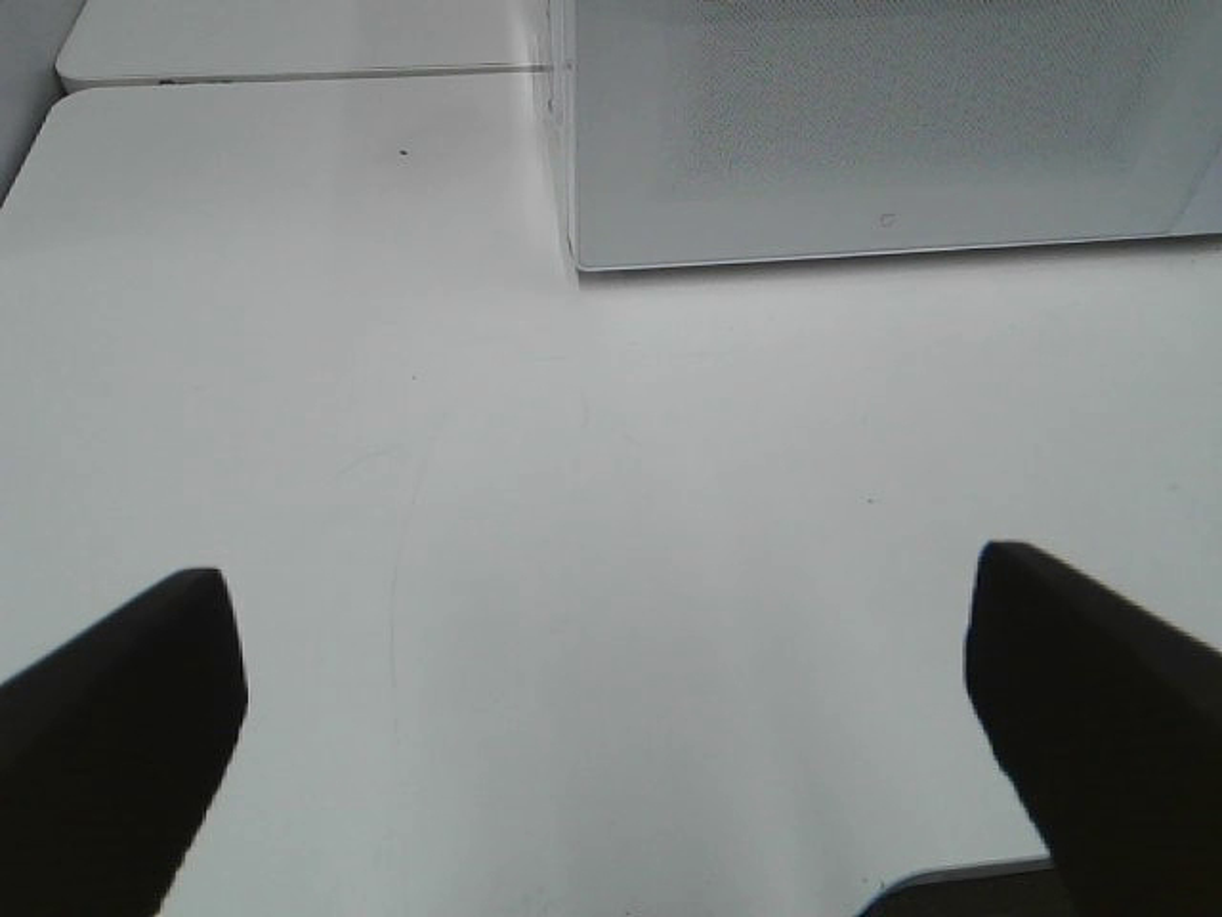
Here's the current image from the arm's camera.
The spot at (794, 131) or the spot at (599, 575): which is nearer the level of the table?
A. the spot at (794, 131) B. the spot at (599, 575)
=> B
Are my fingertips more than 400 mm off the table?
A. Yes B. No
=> B
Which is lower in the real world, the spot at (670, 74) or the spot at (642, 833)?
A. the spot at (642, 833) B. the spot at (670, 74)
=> A
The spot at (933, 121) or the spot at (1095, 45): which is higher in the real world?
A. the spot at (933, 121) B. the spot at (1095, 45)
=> B
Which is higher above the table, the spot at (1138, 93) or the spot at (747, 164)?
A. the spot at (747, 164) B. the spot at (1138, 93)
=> B
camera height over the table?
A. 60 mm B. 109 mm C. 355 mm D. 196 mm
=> C
